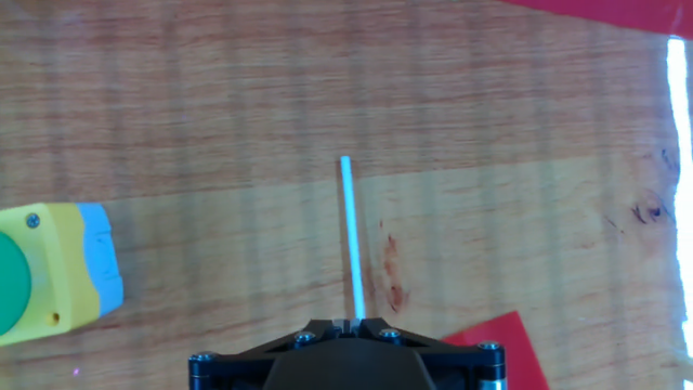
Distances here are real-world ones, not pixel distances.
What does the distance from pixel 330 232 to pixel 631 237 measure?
0.202 meters

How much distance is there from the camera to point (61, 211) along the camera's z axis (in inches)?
10.56

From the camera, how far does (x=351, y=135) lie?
1.065 feet

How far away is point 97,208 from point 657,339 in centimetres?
37.9

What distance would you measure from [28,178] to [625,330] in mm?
408

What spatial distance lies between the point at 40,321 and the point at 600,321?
0.337m

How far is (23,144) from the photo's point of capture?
320 mm

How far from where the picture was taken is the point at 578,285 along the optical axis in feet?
1.078

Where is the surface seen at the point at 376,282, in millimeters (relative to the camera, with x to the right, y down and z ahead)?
(17, 54, 326)

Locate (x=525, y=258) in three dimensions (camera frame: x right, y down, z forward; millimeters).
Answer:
(117, 38, 328)

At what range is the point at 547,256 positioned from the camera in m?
0.328

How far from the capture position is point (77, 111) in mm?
320

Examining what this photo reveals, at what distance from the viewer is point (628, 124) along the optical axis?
32.9cm

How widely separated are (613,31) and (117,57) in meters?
0.329

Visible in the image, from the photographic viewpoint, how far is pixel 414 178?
326 millimetres

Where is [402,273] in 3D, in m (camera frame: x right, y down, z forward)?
(0.034, 0.048, 0.326)

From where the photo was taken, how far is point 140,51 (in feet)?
1.052

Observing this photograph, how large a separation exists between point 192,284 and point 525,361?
0.227 metres
